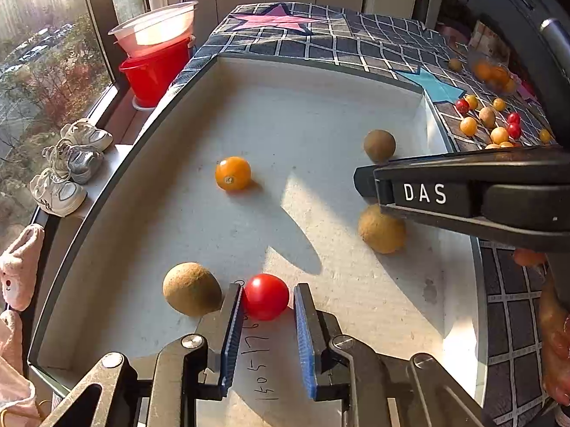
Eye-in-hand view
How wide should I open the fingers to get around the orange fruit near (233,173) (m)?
Roughly 0.023 metres.

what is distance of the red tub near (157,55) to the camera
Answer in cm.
I'd say 81.6 centimetres.

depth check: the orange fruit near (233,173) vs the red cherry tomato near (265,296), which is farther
The orange fruit is deeper.

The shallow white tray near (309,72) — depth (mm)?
Looks like 223 millimetres.

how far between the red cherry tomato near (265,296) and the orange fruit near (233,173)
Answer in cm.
About 7.7 centimetres apart.

